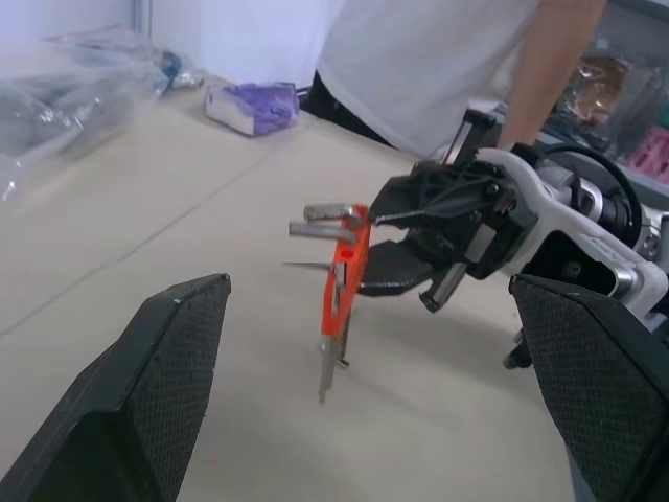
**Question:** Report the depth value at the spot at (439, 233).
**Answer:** About 7.9 in.

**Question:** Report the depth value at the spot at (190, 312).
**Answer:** About 3.1 in.

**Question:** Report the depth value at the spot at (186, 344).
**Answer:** About 3.0 in.

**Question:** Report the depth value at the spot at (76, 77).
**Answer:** About 17.7 in.

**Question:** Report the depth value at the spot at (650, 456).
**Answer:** About 2.4 in.

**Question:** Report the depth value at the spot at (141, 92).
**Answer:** About 20.7 in.

